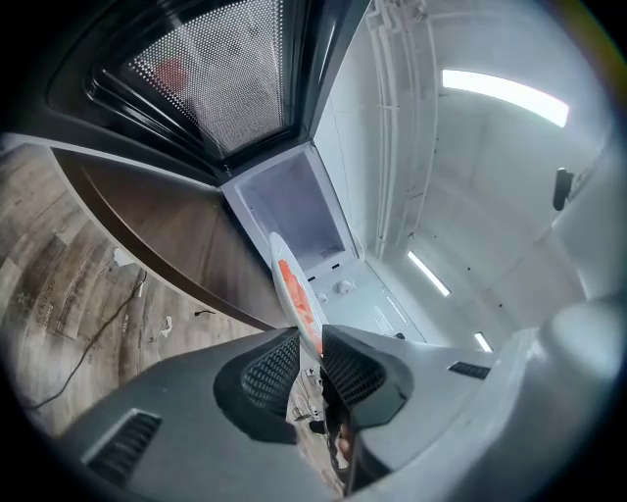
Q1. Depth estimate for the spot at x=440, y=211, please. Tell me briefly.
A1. In this image, the depth of the spot at x=440, y=211 is roughly 2467 millimeters.

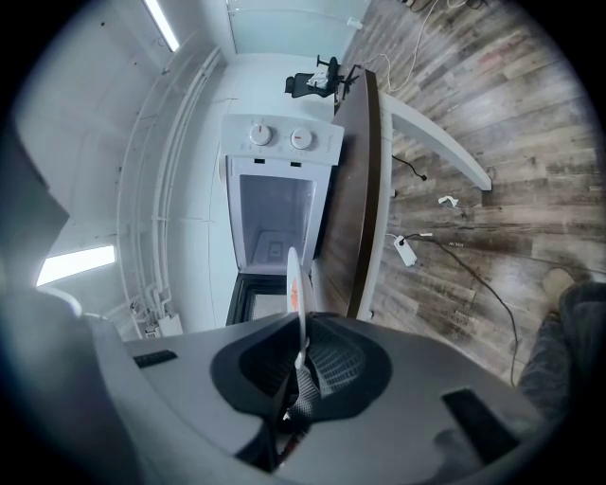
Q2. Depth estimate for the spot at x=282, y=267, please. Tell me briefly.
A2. In this image, the depth of the spot at x=282, y=267 is roughly 451 millimeters.

